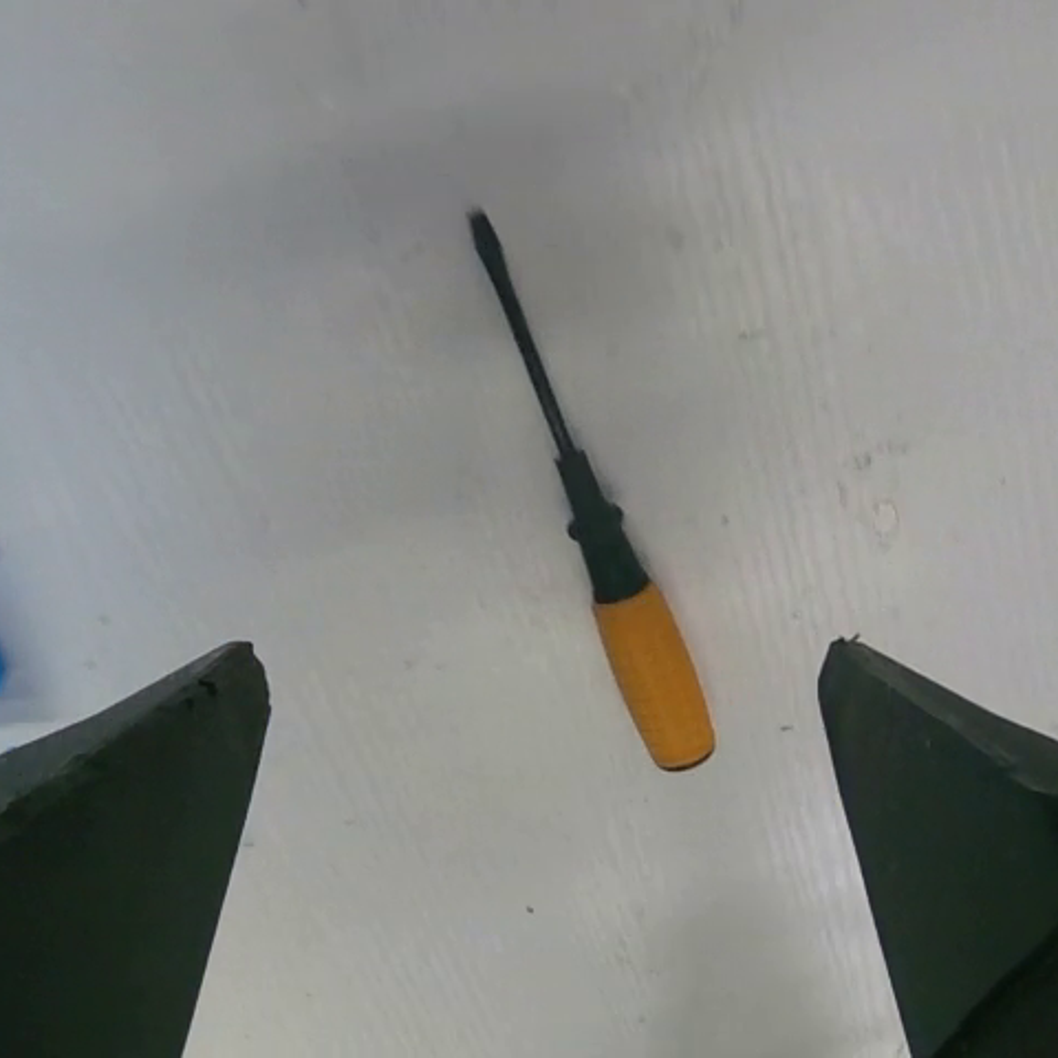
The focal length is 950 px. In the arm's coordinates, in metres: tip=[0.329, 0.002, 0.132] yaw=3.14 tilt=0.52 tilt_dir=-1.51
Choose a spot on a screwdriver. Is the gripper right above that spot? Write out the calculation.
Screwdriver: pixel (600, 552)
Going straight down, the gripper lands at: (565, 453)
Error right in the image ≈ 0.009 m
Error up in the image ≈ -0.027 m
Image right, in the arm's axes = (cos(yaw), sin(yaw)) = (cos(3.14), sin(3.14)) = (-1.000, 0.002)
Image up, in the arm's axes = (-sin(yaw), cos(yaw)) = (-0.002, -1.000)
Move = error right × image right + error up × image up = 0.009 × (-1.000, 0.002) + (-0.027) × (-0.002, -1.000) = (-0.009, 0.027) m
New position = tip + move = (0.329, 0.002) + (-0.009, 0.027) = (0.320, 0.029) m
Length of the move = √((-0.009)² + 0.027²) = 0.028 m
Lined up (within 0.02 m)? 0.028 ≥ 0.02, so no
